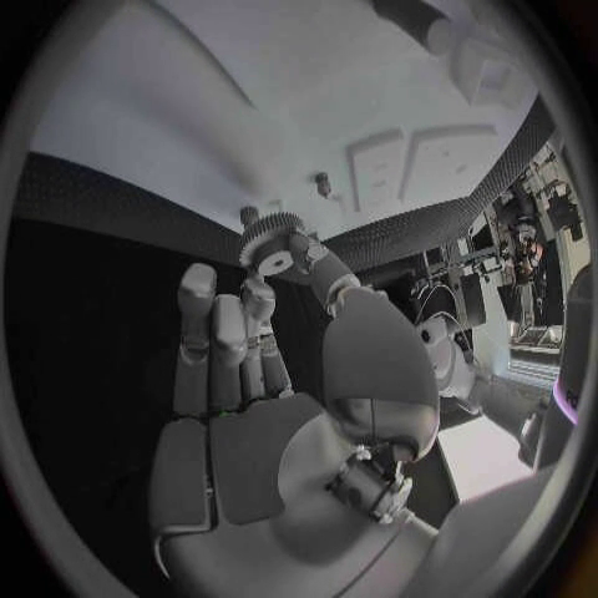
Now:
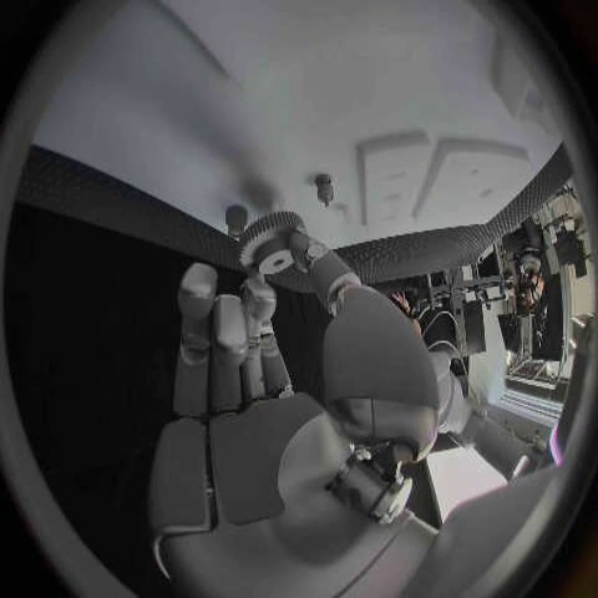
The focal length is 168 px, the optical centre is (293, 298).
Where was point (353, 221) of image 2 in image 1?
[348, 209]
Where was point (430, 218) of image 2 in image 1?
[415, 198]
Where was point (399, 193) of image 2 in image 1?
[384, 180]
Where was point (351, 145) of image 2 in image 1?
[341, 147]
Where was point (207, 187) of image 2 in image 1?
[224, 192]
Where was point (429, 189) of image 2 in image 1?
[410, 174]
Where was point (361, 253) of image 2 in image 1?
[358, 237]
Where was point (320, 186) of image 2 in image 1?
[319, 183]
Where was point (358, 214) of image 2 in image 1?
[351, 203]
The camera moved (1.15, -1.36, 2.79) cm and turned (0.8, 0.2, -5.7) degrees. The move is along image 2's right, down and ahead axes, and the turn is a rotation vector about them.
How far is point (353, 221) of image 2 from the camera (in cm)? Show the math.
Same point in image 1: (348, 209)
Lens distortion: too large to triangulate
Depth ~ 18.9 cm
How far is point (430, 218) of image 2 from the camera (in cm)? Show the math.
Same point in image 1: (415, 198)
Lens distortion: too large to triangulate
Depth ~ 17.0 cm
